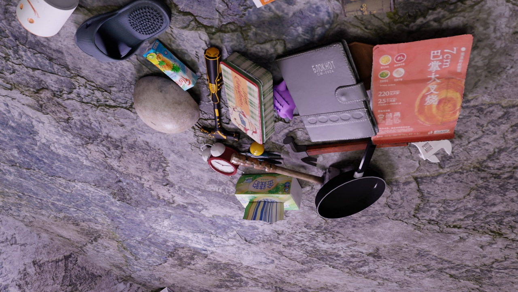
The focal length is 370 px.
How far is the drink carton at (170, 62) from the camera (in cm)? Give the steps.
Edge pixels: (149, 46), (195, 84)
Real span ≈ 13.2 cm
Span in the image = √((195 - 149)² + (84 - 46)²) = 60 px
Distance from the camera = focal length × real span / span in the image = 370 × 13.2 / 60 = 81.4 cm
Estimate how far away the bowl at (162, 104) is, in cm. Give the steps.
Edge pixels: (133, 105), (198, 105)
Real span ≈ 16.1 cm
Span in the image = 198 - 133 = 65 px
Distance from the camera = focal length × real span / span in the image = 370 × 16.1 / 65 = 91.6 cm
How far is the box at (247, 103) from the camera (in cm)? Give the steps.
Edge pixels: (242, 56), (258, 143)
Real span ≈ 19.7 cm
Span in the image = √((258 - 242)² + (143 - 56)²) = 88 px
Distance from the camera = focal length × real span / span in the image = 370 × 19.7 / 88 = 82.8 cm
